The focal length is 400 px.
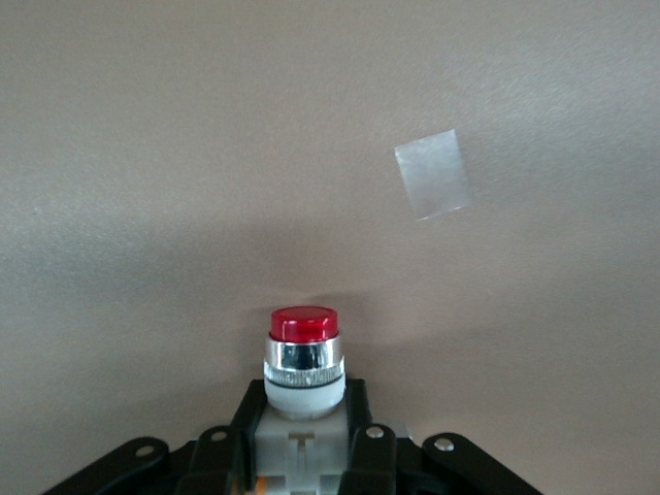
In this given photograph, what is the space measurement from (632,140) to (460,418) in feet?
0.425

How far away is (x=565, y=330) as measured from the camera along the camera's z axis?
0.163 metres

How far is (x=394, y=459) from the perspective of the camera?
0.103 meters

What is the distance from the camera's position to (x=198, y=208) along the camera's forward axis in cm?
15.2

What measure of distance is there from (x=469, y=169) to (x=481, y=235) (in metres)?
0.026

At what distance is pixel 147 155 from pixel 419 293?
0.116 meters

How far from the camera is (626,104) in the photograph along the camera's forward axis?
151 mm

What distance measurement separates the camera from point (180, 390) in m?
0.162

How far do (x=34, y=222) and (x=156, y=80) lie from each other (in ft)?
0.233

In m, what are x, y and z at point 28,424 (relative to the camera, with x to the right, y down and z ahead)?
(-0.124, 0.070, 0.162)

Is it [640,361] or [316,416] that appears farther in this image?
[640,361]

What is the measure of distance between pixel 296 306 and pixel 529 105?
0.116 meters

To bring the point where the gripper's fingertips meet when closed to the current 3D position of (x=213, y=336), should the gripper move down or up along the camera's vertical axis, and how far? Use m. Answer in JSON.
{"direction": "up", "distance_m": 0.029}

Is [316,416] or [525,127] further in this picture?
[525,127]

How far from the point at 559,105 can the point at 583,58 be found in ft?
0.061

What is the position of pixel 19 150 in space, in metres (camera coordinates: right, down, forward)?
(-0.117, -0.038, 0.147)

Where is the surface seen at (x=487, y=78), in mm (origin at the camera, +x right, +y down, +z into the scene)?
(57, -65, 148)

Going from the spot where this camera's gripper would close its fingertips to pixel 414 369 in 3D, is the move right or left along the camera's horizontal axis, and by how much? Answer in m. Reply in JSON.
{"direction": "right", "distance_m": 0.043}

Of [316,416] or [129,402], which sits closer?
[316,416]

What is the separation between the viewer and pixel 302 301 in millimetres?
157

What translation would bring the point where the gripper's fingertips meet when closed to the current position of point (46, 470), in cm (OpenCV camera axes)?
(-10.9, 2.9, 0.1)

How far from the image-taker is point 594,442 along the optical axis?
170 millimetres

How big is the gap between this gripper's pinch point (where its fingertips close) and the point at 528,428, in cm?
9.4

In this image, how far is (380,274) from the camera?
15.7cm

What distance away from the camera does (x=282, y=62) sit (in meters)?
0.145
